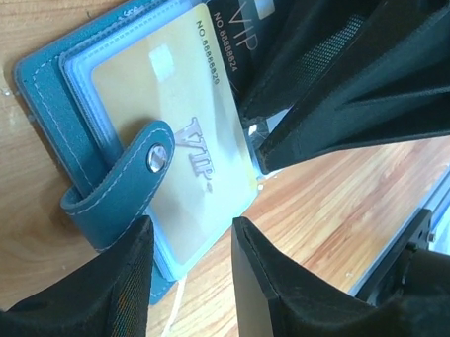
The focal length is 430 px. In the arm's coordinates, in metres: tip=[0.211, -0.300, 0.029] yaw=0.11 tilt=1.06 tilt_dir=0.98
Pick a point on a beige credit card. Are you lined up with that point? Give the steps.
Beige credit card: at (162, 81)
Spot straight below the gripper: (170, 215)
Offset right in the image ≈ -0.007 m
Offset up in the image ≈ 0.048 m
Image right, in the arm's axes = (cos(yaw), sin(yaw)) = (cos(0.11), sin(0.11)) = (0.994, 0.110)
Image up, in the arm's axes = (-sin(yaw), cos(yaw)) = (-0.110, 0.994)
Move = offset right * image right + offset up * image up = -0.007 * (0.994, 0.110) + 0.048 * (-0.110, 0.994) = (-0.012, 0.047) m
New position = tip + move = (0.211, -0.300) + (-0.012, 0.047) = (0.199, -0.253) m
Distance to move = sqrt((-0.012)^2 + 0.047^2) = 0.049 m
Lined up (within 0.02 m)? 0.049 >= 0.02, so no
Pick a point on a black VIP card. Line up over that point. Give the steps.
Black VIP card: at (249, 9)
Spot straight below the gripper: (170, 215)
Offset right in the image ≈ 0.036 m
Offset up in the image ≈ 0.078 m
Image right, in the arm's axes = (cos(yaw), sin(yaw)) = (cos(0.11), sin(0.11)) = (0.994, 0.110)
Image up, in the arm's axes = (-sin(yaw), cos(yaw)) = (-0.110, 0.994)
Move = offset right * image right + offset up * image up = 0.036 * (0.994, 0.110) + 0.078 * (-0.110, 0.994) = (0.027, 0.081) m
New position = tip + move = (0.211, -0.300) + (0.027, 0.081) = (0.238, -0.219) m
Distance to move = sqrt(0.027^2 + 0.081^2) = 0.085 m
Lined up already (within 0.02 m)? 0.085 >= 0.02, so no
